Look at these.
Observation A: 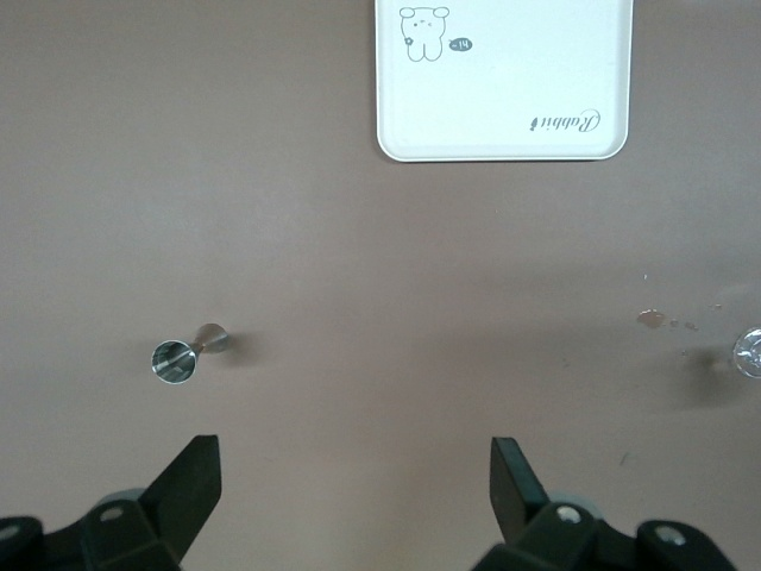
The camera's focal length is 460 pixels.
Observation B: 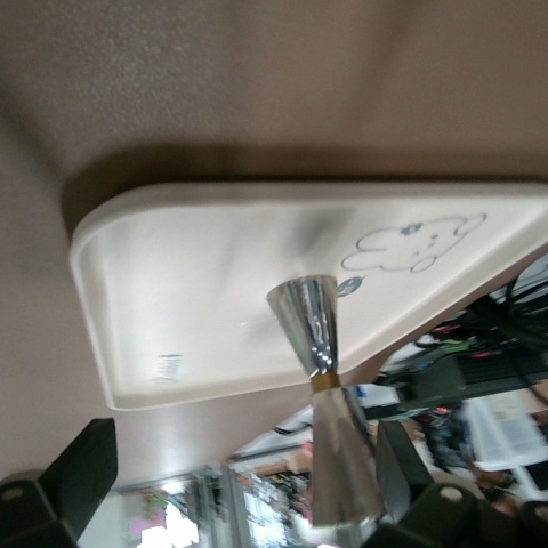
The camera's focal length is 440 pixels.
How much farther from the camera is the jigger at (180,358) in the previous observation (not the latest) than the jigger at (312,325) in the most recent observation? 26.1cm
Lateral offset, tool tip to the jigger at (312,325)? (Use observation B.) Right by 3.0cm
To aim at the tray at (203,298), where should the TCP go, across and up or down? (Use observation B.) Left by 2.6cm, then up by 4.6cm
